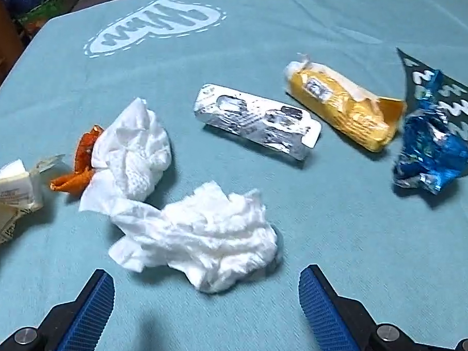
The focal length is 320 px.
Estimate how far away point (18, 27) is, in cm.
191.3
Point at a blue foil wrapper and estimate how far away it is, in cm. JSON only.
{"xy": [429, 148], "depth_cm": 15.5}
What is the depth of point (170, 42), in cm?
30.4
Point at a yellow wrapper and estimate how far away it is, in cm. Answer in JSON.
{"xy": [343, 101], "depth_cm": 18.6}
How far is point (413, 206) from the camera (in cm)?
15.8
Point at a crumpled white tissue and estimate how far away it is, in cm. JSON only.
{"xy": [206, 235], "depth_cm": 13.4}
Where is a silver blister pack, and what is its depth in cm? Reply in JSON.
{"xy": [256, 121], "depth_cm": 18.2}
